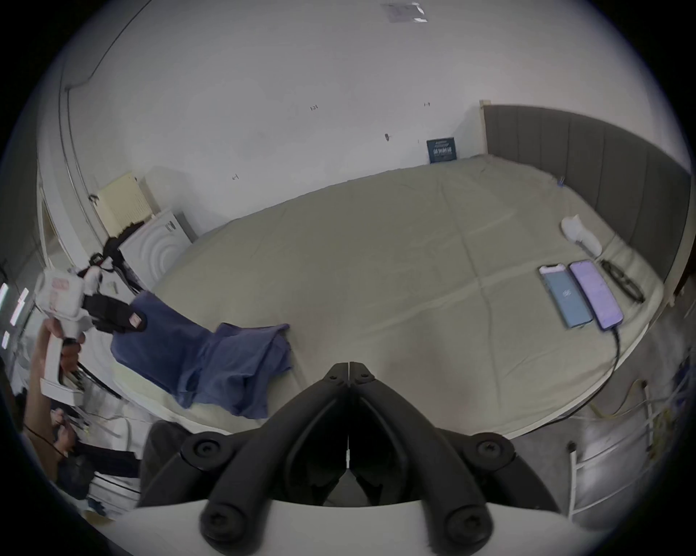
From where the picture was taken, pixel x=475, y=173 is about 647 mm away.
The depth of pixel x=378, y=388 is 80 mm.
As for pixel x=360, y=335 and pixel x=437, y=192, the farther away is pixel x=437, y=192.
